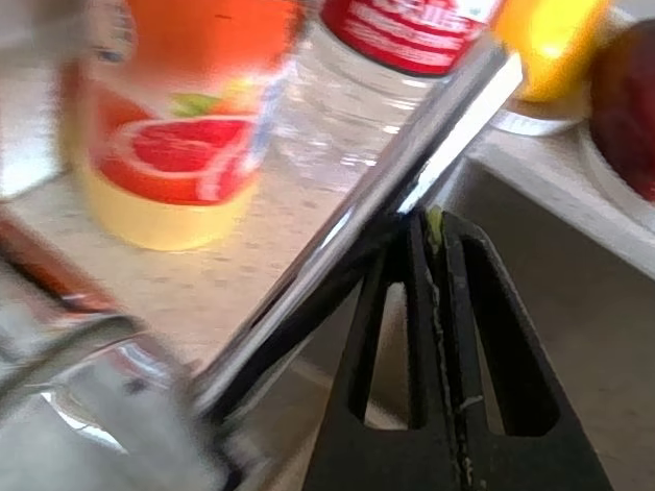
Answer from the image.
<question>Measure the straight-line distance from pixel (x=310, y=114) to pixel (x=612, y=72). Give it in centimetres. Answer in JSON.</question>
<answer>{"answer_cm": 17.0}</answer>
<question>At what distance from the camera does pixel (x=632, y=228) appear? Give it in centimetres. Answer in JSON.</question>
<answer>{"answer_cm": 32.7}</answer>
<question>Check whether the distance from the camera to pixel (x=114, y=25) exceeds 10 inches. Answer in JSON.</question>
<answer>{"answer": false}</answer>
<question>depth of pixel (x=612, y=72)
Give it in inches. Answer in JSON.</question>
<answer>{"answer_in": 13.2}</answer>
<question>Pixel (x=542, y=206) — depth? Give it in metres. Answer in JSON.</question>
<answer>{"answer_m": 0.345}</answer>
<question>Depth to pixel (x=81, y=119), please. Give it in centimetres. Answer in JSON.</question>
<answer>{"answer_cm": 21.8}</answer>
